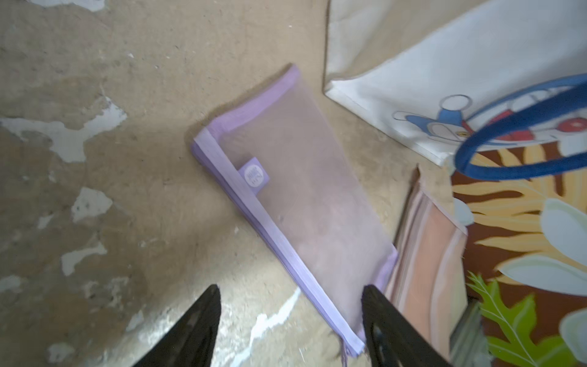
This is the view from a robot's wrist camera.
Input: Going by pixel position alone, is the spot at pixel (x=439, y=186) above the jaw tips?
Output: yes
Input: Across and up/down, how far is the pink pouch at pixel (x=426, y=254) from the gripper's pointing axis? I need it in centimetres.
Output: right 18.0 cm, down 11.9 cm
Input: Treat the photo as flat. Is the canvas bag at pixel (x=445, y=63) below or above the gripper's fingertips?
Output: above
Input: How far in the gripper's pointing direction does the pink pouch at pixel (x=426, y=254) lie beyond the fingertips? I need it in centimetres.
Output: 14.3 cm
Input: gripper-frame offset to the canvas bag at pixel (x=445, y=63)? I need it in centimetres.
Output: right 12.1 cm, up 9.2 cm, forward 12.2 cm
